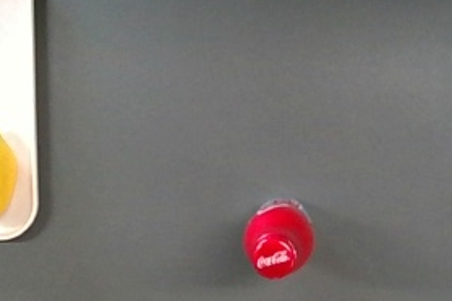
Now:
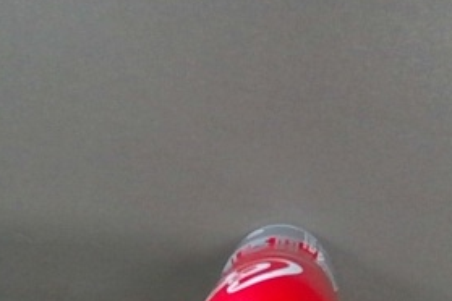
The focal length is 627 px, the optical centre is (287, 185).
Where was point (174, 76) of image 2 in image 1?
[205, 126]
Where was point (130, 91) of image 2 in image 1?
[183, 137]
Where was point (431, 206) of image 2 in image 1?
[349, 176]
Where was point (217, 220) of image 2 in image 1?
[237, 199]
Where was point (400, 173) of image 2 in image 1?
[331, 161]
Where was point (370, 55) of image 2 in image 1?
[306, 102]
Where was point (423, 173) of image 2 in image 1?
[343, 160]
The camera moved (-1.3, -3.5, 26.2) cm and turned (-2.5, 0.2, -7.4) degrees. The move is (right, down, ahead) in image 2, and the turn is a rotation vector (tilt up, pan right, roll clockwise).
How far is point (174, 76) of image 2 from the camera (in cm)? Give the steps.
Same point in image 1: (205, 126)
Lens distortion: small
With the camera's turn undone = (205, 126) rotated by (2.5, -0.2, 7.4) degrees = (212, 88)
Shift in x = 212 − 174 = 38 px
Pixels from centre = 212 − 287 = -75 px
Depth = (focal length × move right − pixels from centre × move ahead) ÷ shift = (627 × (-1.3) − (-75) × 26.2) ÷ 38 = (-815.1 − (-1965)) ÷ 38 = 1149.9 ÷ 38 = 30.3 cm
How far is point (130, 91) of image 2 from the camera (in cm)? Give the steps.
Same point in image 1: (183, 137)
Lens distortion: small
With the camera's turn undone = (183, 137) rotated by (2.5, -0.2, 7.4) degrees = (189, 96)
Shift in x = 189 − 130 = 59 px
Pixels from centre = 189 − 287 = -98 px
Depth = (focal length × move right − pixels from centre × move ahead) ÷ shift = (627 × (-1.3) − (-98) × 26.2) ÷ 59 = (-815.1 − (-2567.6)) ÷ 59 = 1752.5 ÷ 59 = 29.7 cm
